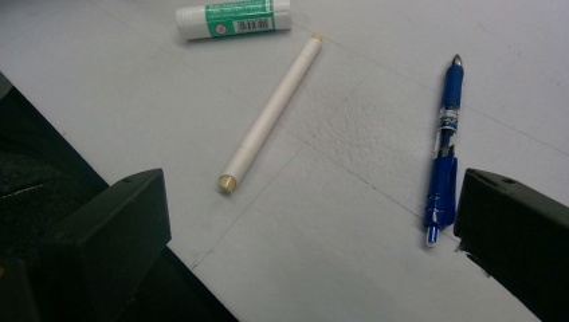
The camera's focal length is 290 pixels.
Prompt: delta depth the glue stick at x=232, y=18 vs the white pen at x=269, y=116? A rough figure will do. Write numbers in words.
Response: Four centimetres.

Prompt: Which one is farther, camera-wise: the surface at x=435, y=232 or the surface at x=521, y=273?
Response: The surface at x=435, y=232.

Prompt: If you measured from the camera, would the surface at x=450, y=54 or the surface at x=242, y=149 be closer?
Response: The surface at x=242, y=149.

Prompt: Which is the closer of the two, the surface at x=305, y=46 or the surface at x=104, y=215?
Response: The surface at x=104, y=215.

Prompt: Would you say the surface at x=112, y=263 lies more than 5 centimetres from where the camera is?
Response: Yes.

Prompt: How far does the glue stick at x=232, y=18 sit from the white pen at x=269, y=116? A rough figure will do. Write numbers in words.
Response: Ten centimetres.

